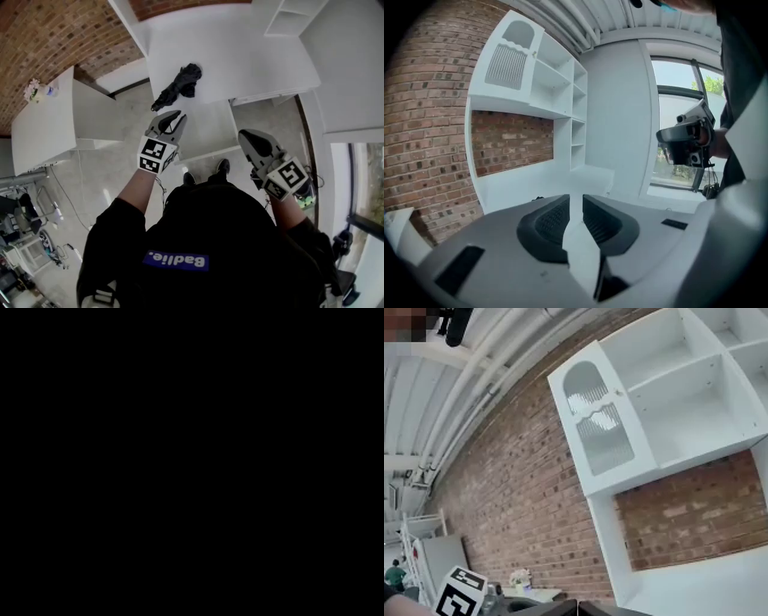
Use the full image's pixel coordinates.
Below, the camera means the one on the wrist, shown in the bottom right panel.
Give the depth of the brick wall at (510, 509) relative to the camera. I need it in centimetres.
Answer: 142 centimetres
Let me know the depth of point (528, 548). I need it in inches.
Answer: 50 inches
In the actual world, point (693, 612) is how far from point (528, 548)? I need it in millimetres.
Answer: 1239 millimetres
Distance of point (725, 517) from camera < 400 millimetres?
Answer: nope
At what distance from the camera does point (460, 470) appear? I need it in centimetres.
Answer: 209 centimetres
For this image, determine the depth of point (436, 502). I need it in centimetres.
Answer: 268 centimetres
